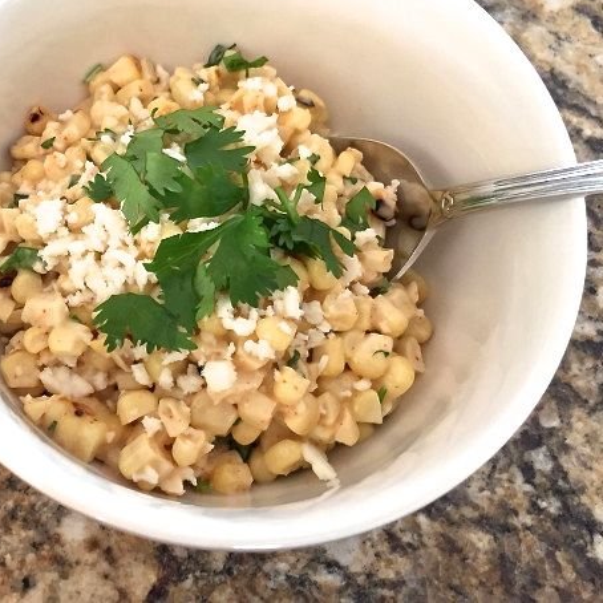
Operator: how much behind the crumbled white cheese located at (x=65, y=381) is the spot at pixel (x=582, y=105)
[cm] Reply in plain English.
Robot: The spot at pixel (x=582, y=105) sits 7.8 cm further back.
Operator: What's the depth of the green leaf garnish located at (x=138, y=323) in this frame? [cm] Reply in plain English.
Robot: Looks like 32.4 cm.
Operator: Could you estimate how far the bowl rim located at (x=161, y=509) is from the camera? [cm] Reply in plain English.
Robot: 30.1 cm.
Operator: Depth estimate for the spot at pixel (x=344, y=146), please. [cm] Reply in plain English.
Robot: Its depth is about 38.2 cm.
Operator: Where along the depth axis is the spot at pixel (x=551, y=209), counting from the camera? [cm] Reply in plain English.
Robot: I'd estimate 33.6 cm.
